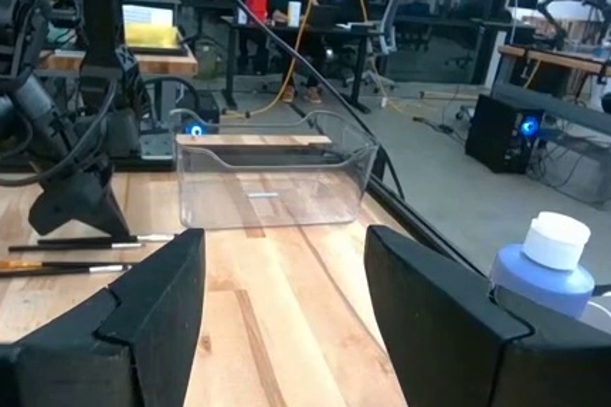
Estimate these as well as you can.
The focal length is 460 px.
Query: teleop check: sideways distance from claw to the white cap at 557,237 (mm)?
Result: 152 millimeters to the right.
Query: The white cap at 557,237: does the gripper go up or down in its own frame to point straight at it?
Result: Down.
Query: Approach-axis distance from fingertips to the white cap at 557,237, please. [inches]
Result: ~4.8 inches.
